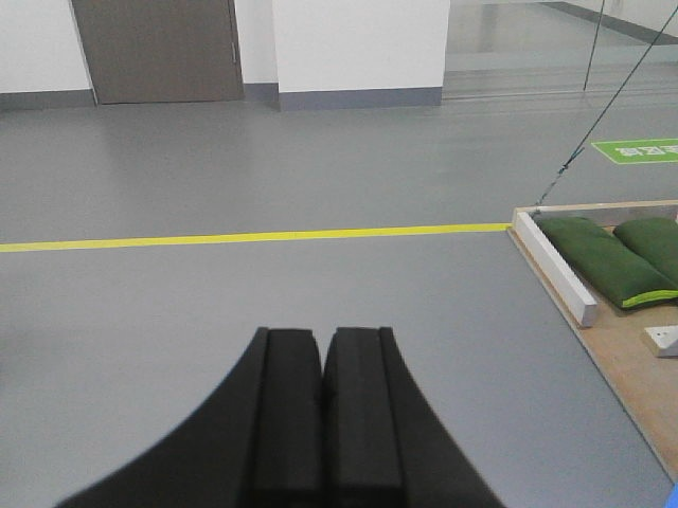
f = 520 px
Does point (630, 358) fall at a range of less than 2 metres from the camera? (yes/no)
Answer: Yes.
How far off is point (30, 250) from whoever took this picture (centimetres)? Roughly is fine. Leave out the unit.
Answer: 187
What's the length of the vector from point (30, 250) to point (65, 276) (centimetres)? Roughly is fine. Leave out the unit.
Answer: 26
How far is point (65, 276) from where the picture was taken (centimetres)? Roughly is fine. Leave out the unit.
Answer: 172
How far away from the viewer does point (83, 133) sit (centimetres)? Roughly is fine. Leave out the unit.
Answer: 291
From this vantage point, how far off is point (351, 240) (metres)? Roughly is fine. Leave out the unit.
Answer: 1.84
